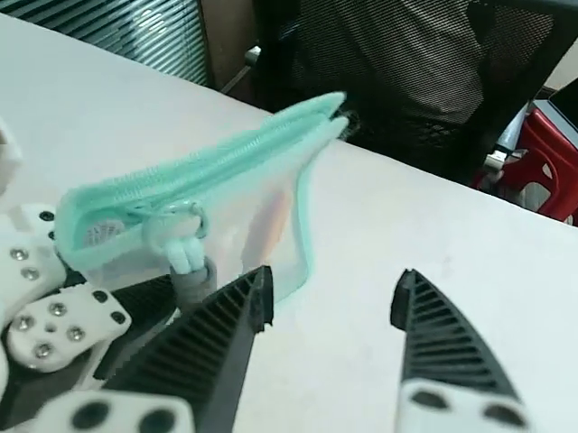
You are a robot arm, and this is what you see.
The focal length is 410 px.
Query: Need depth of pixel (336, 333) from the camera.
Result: 0.347 m
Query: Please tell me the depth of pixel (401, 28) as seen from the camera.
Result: 0.577 m
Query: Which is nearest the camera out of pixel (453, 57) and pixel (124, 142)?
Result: pixel (124, 142)
